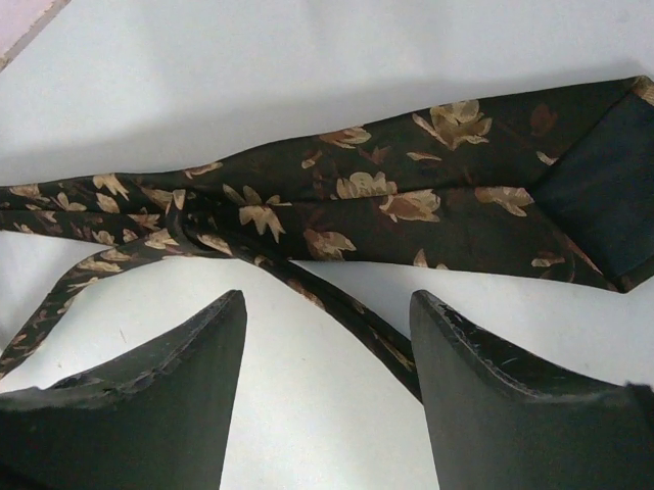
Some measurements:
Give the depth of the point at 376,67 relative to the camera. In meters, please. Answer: Around 0.208m
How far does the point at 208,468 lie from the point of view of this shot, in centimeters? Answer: Around 10.5cm
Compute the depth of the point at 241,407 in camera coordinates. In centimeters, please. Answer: Around 29.0cm
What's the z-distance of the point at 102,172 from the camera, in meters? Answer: Around 0.319m
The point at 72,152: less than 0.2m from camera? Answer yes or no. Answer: No
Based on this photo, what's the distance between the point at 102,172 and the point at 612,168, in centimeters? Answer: Around 31.3cm
